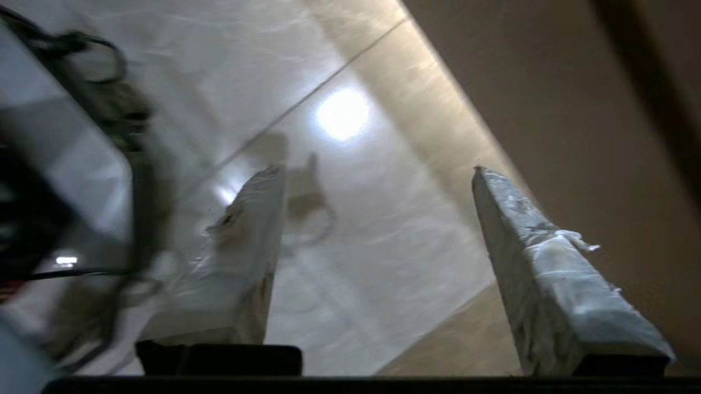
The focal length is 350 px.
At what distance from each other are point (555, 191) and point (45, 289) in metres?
0.787

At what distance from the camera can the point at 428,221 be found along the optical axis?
29.30 inches

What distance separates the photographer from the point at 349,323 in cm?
76.7

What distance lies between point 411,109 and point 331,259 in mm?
344

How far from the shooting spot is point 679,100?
240 mm

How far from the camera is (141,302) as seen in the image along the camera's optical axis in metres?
0.711

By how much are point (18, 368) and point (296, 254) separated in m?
0.441

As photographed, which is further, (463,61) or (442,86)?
(442,86)

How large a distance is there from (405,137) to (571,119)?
0.382m

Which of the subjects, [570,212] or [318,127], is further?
[318,127]

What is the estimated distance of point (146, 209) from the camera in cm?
48.6

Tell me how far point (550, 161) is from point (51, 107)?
0.600m

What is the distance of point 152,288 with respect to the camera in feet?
2.348

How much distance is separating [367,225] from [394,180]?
108mm

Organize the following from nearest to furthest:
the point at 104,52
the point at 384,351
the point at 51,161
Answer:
1. the point at 51,161
2. the point at 104,52
3. the point at 384,351

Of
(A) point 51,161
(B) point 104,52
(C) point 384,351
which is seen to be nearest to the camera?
(A) point 51,161

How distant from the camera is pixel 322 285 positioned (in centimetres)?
74.6

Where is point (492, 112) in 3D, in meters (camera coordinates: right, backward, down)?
(0.186, -0.466, -0.112)

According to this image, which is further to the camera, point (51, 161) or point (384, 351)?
point (384, 351)

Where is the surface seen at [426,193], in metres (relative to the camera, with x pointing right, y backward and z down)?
(0.155, -0.733, -0.009)

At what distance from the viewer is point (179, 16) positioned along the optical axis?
62.4cm

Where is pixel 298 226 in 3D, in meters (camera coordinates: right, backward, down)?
(-0.106, -0.718, 0.058)

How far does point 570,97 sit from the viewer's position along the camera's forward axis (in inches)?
12.76
